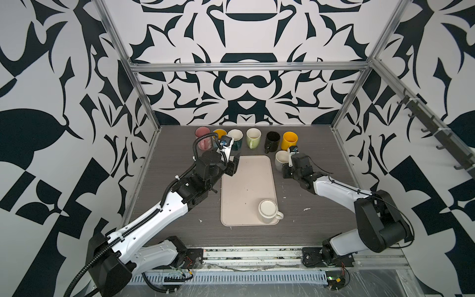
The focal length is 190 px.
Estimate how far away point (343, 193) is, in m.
0.538
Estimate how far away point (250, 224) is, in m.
0.842
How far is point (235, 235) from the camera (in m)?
0.818
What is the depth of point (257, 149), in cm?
111.2
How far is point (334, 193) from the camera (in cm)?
57.2
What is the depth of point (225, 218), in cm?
85.4
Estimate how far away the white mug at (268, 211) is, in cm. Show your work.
Real size ~ 9.3 cm
Edge pixels: (259, 217), (277, 205)
Size in the image = sqrt((277 - 259)**2 + (217 - 205)**2) = 22 px
Depth = focal length * real size / size in the image = 190 * 9.3 / 22 = 80.3 cm
